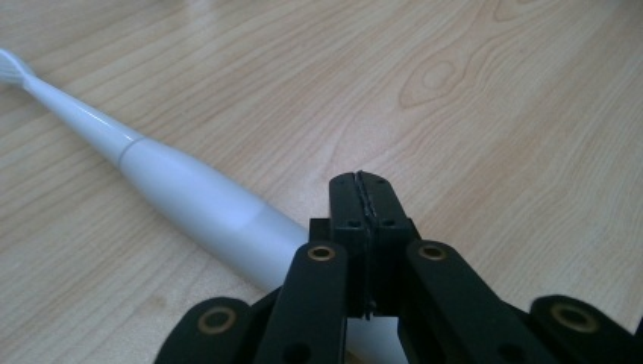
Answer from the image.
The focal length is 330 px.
closer to viewer the spot at pixel (56, 125) vs the toothbrush at (188, 200): The toothbrush at (188, 200).
the spot at pixel (88, 214) or the spot at pixel (96, 62) in front: The spot at pixel (88, 214).
dist the spot at pixel (56, 125) to the toothbrush at (188, 200): 7.5 centimetres.
the spot at pixel (437, 258) depth value: 7.0 centimetres.
camera depth of the spot at pixel (425, 329): 6.6 centimetres.
farther target (the spot at pixel (263, 216), the spot at pixel (106, 222)): The spot at pixel (106, 222).
line length the spot at pixel (96, 62) to the spot at pixel (263, 216): 12.2 centimetres.
